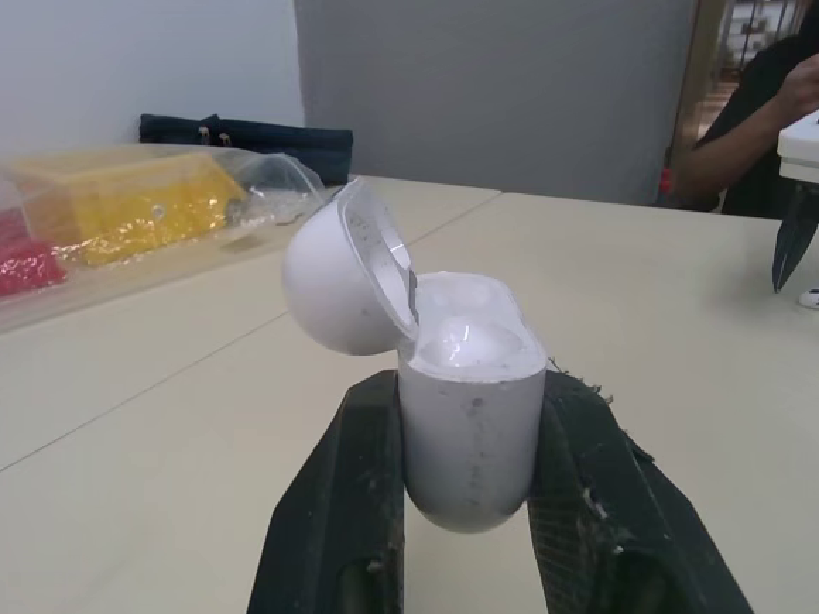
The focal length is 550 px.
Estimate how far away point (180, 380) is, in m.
0.304
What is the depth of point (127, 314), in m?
0.384
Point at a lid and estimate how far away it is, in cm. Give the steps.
Position in the image: (348, 264)
Edge pixels: (318, 212), (380, 351)
Span in pixels = √((380 - 318)² + (351 - 212)²) = 152 px
Physical span ≈ 2.2 cm
Distance from the camera = focal length × physical span / span in pixels = 550 × 2.2 / 152 = 8.0 cm
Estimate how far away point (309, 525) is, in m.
0.062
